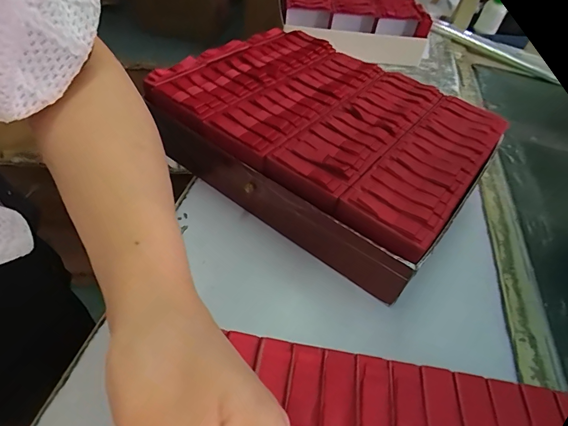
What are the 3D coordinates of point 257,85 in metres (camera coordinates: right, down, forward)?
(-0.034, -0.163, 0.456)

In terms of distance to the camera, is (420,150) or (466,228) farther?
(466,228)

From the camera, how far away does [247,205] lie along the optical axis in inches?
17.15

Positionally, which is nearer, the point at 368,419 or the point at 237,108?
the point at 368,419

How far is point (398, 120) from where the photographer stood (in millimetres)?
438

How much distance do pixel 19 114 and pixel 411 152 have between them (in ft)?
1.13

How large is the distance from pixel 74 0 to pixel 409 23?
2.690 feet

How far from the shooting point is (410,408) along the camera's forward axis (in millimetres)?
214

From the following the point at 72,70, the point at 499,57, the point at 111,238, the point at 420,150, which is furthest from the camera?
the point at 499,57

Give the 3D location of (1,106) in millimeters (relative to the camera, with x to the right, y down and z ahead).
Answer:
(-146, -55, 185)

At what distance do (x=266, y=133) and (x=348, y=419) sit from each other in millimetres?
286

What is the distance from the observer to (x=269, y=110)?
42.7cm

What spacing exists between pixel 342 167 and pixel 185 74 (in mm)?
247

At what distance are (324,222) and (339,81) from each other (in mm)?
237

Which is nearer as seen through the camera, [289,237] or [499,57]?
[289,237]

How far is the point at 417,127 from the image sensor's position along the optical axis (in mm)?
429

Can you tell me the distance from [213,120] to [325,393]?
29.7 centimetres

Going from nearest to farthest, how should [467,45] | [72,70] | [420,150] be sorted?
[72,70] < [420,150] < [467,45]

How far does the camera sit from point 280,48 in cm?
54.1

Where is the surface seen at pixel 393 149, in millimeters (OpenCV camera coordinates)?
(123, -71, 400)

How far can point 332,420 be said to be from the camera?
209mm

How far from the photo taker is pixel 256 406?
125mm

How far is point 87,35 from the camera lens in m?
0.20
